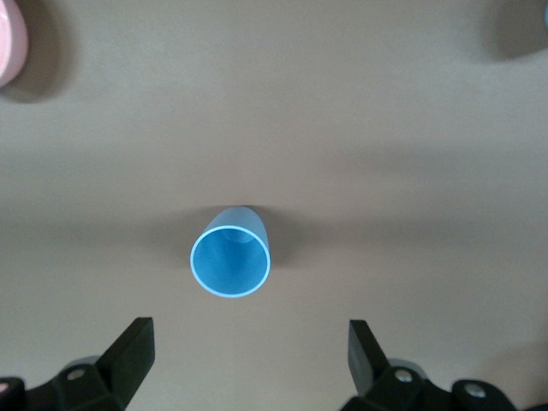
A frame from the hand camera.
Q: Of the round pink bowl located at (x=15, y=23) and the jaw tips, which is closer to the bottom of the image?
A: The jaw tips
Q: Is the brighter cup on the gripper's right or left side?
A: left
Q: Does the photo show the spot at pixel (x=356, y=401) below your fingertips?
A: Yes
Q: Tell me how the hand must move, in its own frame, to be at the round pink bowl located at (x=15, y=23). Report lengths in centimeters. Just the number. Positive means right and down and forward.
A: [-24.4, -22.0, 19.0]
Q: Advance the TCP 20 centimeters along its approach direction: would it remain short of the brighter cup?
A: Yes
